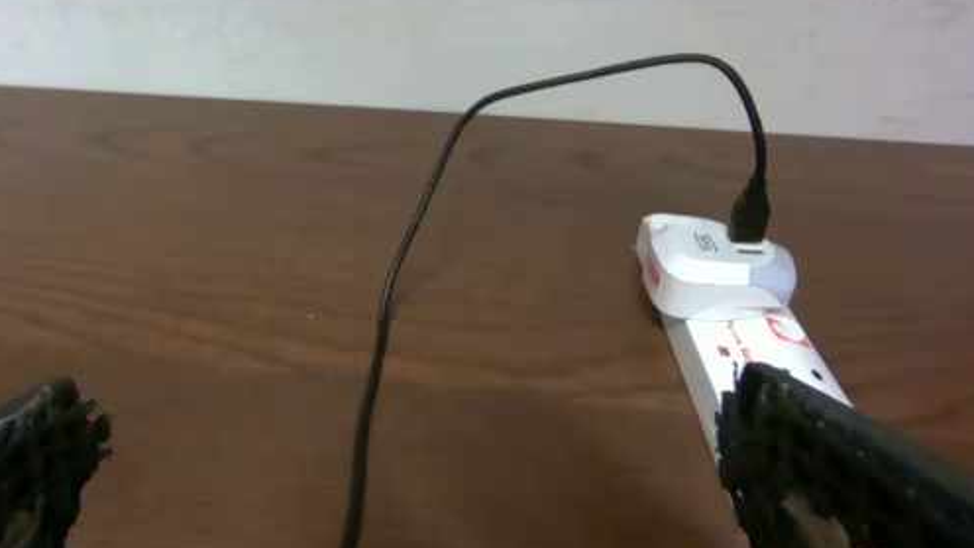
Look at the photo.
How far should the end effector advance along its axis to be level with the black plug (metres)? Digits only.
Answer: 0.225
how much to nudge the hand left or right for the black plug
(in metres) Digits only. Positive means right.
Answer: 0.182
